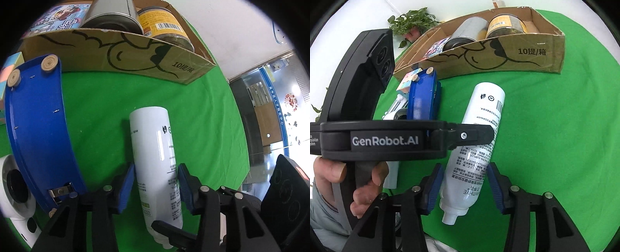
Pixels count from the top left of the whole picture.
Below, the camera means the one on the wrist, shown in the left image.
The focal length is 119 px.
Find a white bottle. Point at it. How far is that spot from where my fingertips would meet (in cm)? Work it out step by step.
Where the fingertips would meet: at (155, 164), depth ≈ 13.1 cm
White bottle: at (155, 155), depth ≈ 10.9 cm
Forward = object depth - fingertip depth = 10.9 - 13.1 = -2.2 cm
Right of the fingertips ≈ 0.0 cm
Down from the fingertips ≈ -1.5 cm
Straight-line distance = √(forward² + right² + down²) = √((-2.2)² + 0.0² + (-1.5)²) = 2.7 cm
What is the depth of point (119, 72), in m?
0.140
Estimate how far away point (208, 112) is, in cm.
24.1
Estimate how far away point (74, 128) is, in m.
0.104
